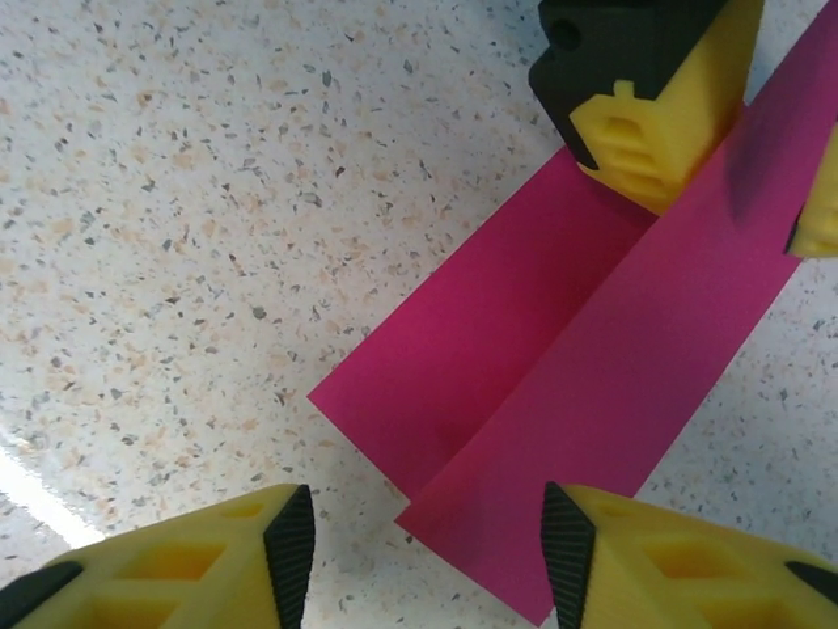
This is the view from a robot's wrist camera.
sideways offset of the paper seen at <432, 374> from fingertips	0.002 meters to the right
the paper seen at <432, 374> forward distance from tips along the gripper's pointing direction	0.062 meters
